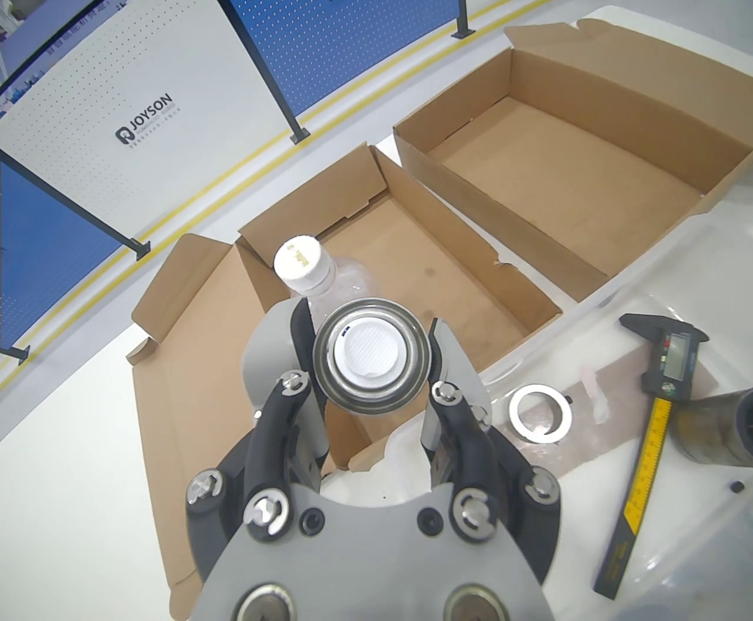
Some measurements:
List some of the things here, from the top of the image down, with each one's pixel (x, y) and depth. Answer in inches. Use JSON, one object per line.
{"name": "cardboard box", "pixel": [579, 149], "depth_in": 13.4}
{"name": "clear plastic bottle", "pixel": [327, 282], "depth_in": 6.9}
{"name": "cardboard box", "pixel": [199, 312], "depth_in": 14.7}
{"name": "silver metal ring", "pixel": [556, 434], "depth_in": 8.9}
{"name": "silver metal ring", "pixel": [275, 495], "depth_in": 2.4}

